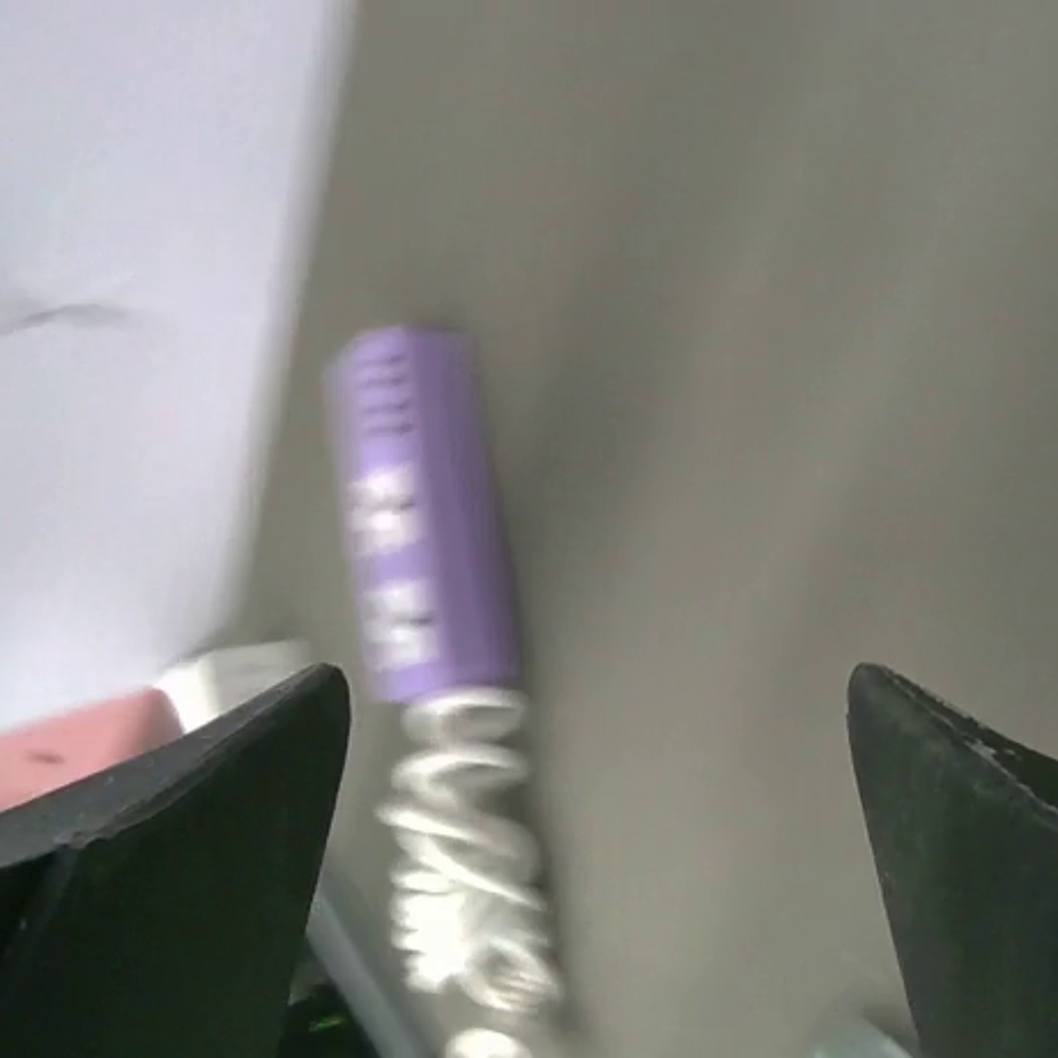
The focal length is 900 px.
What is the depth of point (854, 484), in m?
0.264
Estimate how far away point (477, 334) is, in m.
0.383
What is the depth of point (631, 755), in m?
0.336
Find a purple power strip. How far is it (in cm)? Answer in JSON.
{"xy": [428, 564], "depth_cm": 36.9}
